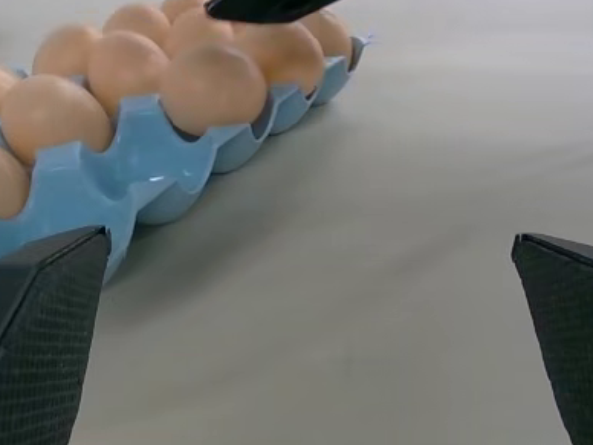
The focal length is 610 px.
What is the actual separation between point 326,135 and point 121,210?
0.142 metres

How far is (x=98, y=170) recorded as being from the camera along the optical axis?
0.222 meters

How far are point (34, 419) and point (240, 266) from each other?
0.575 ft

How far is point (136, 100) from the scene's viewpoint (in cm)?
23.9

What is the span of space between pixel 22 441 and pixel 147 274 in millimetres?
181

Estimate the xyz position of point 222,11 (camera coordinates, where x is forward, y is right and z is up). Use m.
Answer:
(0.225, -0.028, 0.079)

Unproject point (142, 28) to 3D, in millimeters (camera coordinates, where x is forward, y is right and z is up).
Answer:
(300, -78, 98)

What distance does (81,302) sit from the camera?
3.46 inches

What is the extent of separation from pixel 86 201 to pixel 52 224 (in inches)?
0.60

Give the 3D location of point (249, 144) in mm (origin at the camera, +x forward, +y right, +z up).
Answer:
(258, -20, 33)

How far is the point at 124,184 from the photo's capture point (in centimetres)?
22.8

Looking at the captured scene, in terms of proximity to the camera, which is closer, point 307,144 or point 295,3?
point 295,3

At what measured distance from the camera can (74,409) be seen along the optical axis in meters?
0.084

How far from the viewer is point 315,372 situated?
0.646 feet

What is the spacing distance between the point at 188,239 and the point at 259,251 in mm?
33

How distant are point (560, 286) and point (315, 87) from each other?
20.7 centimetres

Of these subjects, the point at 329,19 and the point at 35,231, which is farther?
the point at 329,19

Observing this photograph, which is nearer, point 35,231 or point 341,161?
point 35,231

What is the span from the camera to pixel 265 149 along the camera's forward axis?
31.3 cm

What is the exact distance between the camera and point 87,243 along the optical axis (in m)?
0.092

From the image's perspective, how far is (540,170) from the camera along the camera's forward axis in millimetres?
293
